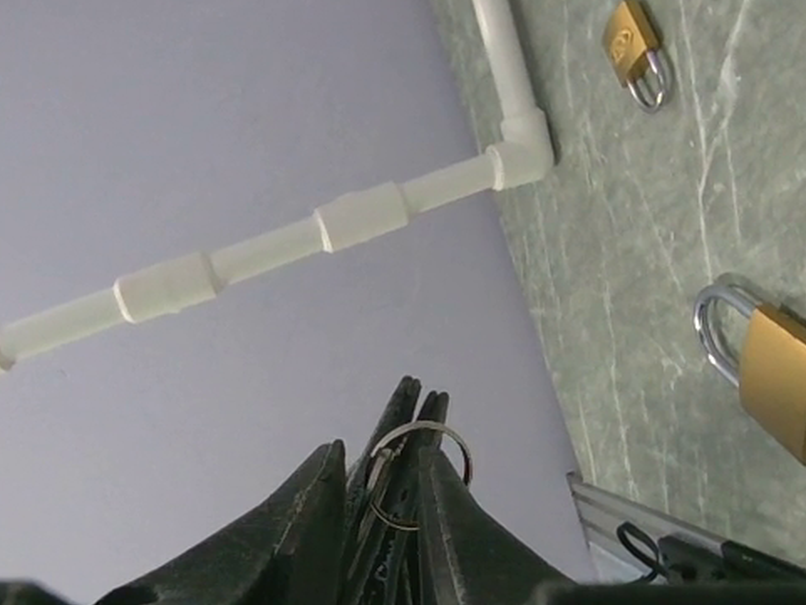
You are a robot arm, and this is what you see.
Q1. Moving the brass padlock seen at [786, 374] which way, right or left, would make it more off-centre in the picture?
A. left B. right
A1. B

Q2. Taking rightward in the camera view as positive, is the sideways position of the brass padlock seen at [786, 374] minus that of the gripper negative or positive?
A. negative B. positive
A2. B

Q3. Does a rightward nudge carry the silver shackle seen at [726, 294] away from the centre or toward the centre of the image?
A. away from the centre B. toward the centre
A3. A

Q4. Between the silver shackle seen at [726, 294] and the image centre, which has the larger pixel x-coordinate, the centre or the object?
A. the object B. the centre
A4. A

